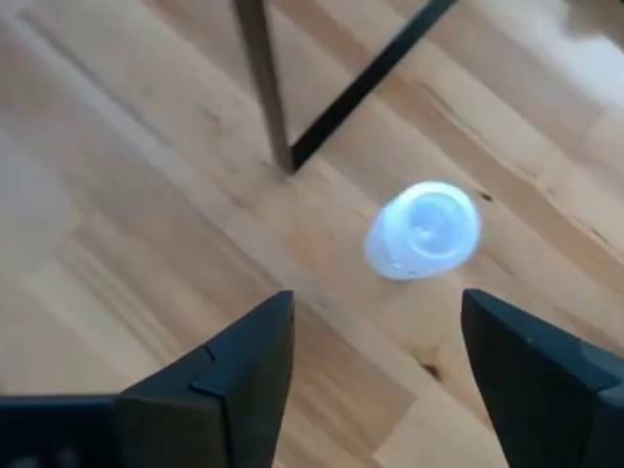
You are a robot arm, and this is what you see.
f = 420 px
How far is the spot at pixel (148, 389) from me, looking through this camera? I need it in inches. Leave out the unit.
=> 2.4
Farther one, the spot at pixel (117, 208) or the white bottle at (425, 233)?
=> spot at pixel (117, 208)
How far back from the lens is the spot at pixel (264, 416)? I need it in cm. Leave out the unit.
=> 7.8
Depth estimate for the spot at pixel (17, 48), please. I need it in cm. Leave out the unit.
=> 21.3
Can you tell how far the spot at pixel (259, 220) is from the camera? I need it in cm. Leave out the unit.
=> 20.5
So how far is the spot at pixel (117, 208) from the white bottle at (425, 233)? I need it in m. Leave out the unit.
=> 0.144
